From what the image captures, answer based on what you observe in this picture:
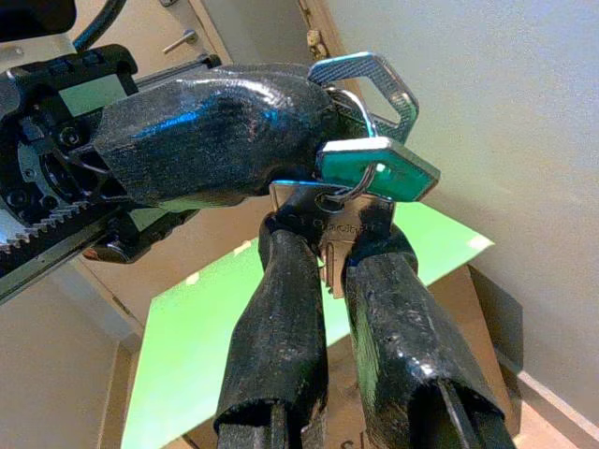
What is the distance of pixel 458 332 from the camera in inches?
2.56

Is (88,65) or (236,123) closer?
(236,123)

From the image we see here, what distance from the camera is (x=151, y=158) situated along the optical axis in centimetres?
9.1

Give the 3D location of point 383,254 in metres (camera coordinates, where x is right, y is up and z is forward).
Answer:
(0.018, -0.007, 0.083)

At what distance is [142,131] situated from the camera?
88 millimetres

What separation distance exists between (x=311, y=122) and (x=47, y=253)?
8.2cm

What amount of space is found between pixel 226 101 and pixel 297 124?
0.017 m

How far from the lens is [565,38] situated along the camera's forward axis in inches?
13.37

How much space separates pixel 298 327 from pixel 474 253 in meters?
0.549

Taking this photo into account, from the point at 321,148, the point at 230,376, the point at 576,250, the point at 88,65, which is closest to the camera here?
the point at 230,376

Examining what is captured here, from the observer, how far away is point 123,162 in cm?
9.4

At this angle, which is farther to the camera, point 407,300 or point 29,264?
point 29,264

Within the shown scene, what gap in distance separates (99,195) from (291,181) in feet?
0.190

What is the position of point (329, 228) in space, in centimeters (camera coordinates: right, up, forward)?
(0.7, -0.2, 9.3)

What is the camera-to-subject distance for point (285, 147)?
0.079 m

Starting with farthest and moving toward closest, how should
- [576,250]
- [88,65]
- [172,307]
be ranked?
[172,307] → [576,250] → [88,65]

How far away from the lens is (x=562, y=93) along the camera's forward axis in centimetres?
37.0

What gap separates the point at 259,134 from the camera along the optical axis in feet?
0.260

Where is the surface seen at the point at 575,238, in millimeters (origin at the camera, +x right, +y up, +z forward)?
(338, -21, 458)

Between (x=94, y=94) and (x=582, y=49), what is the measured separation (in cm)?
39.9

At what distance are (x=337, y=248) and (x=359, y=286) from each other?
0.063ft

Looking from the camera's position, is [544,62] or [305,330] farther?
[544,62]

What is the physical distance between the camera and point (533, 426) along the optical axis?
0.788 metres
